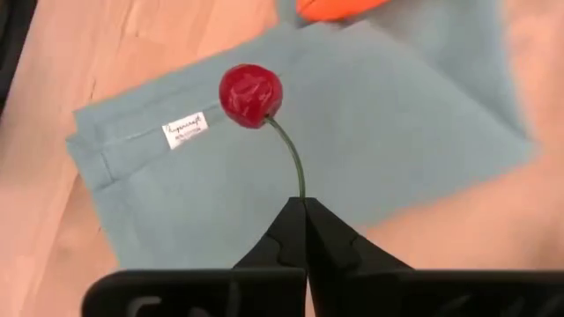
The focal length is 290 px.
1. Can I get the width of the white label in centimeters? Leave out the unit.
1.3
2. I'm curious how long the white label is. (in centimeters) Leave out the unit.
2.6
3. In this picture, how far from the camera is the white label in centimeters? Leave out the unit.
17.2
